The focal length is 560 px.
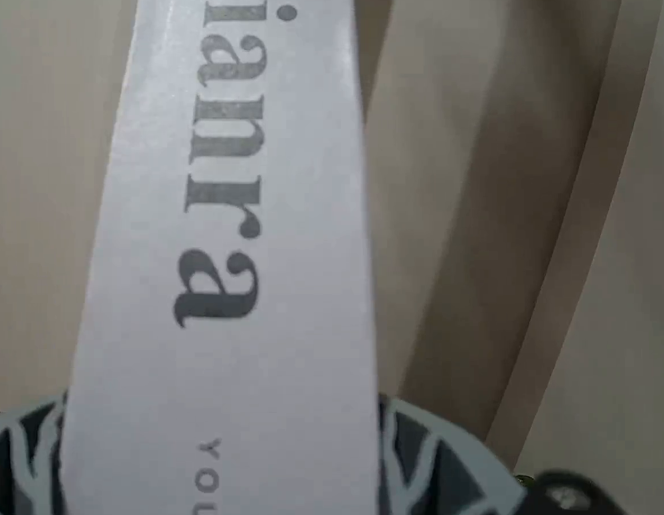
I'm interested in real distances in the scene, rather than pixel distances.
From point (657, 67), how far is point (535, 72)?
0.302m

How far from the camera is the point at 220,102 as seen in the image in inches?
4.42

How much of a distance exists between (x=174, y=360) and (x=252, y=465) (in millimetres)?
21

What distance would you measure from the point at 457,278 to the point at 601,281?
375mm

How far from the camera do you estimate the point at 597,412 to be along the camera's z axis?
163.9 centimetres

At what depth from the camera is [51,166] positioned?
1.372m

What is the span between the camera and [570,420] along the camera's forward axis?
163.0 cm

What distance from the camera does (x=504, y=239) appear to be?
165.9cm

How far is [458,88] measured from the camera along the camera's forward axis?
1.518 m

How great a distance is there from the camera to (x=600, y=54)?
5.113ft

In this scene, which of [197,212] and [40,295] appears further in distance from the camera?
[40,295]

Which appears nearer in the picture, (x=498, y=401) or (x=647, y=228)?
(x=647, y=228)

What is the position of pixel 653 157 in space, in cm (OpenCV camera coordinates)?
(82.6, -24.8, 145.2)

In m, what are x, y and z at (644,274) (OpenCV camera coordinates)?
(0.837, 0.049, 1.540)

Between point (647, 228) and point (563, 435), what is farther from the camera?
point (563, 435)

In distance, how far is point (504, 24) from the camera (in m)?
1.491

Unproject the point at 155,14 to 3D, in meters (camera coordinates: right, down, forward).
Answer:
(-0.039, -0.056, 0.121)

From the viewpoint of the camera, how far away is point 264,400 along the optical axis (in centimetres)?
9.0

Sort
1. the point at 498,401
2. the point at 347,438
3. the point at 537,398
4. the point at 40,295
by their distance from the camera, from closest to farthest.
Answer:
the point at 347,438 < the point at 40,295 < the point at 537,398 < the point at 498,401

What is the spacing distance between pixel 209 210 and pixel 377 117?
1453mm

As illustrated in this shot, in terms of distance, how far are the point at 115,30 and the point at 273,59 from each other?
4.602 feet

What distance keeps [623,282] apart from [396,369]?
661mm

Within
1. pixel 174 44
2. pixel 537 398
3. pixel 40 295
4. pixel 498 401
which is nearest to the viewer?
pixel 174 44
